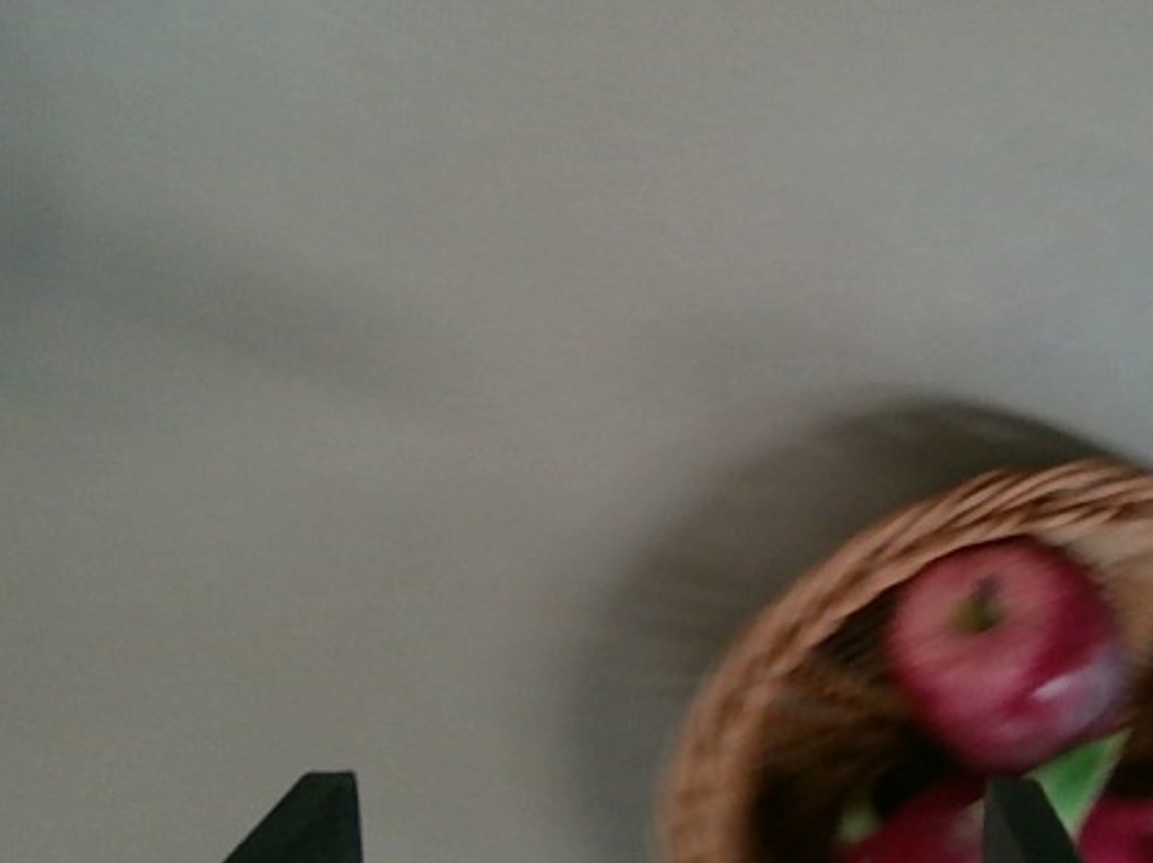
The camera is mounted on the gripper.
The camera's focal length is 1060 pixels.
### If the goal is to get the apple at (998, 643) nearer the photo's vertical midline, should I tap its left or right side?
right

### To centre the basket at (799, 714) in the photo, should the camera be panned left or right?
right

